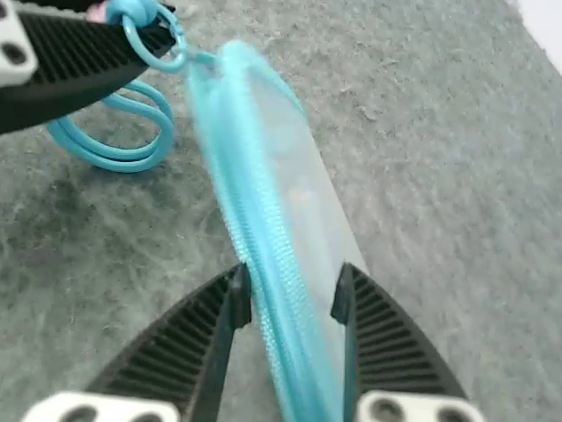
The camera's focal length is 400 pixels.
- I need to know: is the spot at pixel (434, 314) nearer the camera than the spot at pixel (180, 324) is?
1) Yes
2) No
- 2)
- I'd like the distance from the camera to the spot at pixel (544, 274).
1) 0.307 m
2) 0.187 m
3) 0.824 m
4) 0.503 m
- 1)
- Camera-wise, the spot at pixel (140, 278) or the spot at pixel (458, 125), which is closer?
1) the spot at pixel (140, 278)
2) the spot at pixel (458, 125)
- 1)
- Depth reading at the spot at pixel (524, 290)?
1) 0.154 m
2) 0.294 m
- 2)
